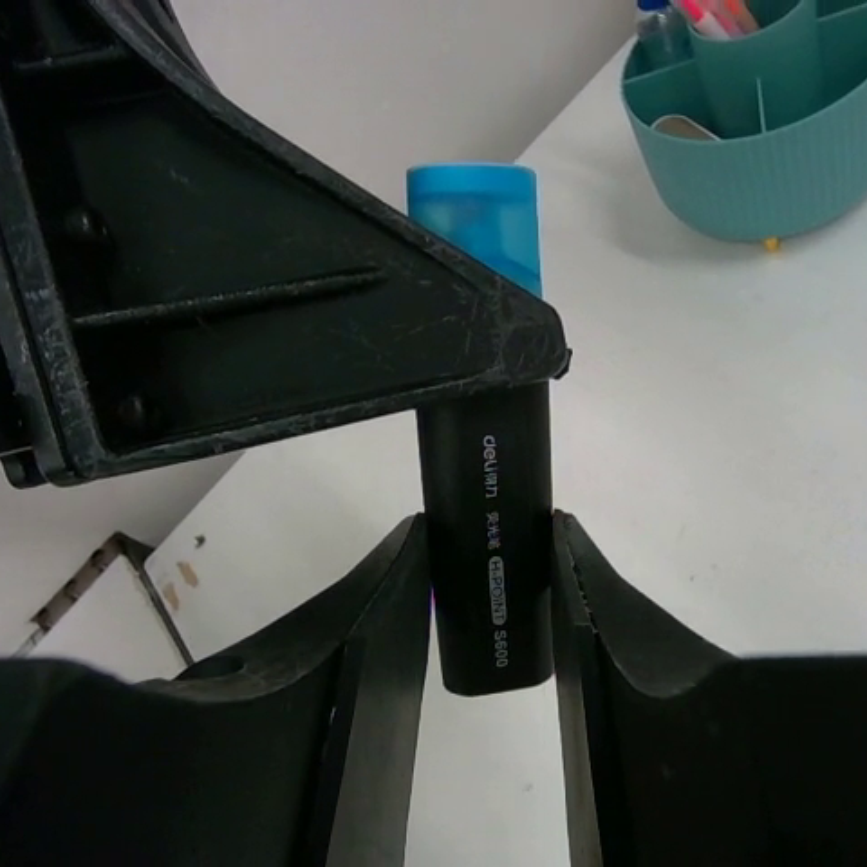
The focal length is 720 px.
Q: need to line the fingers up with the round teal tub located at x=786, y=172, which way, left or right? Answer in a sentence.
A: Relative to the gripper, the round teal tub located at x=786, y=172 is on the right.
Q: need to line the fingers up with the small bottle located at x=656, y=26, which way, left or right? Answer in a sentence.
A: Relative to the gripper, the small bottle located at x=656, y=26 is on the right.
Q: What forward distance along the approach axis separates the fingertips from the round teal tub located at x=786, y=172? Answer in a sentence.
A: The remaining forward travel before the fingers are even with the round teal tub located at x=786, y=172 is 0.254 m.
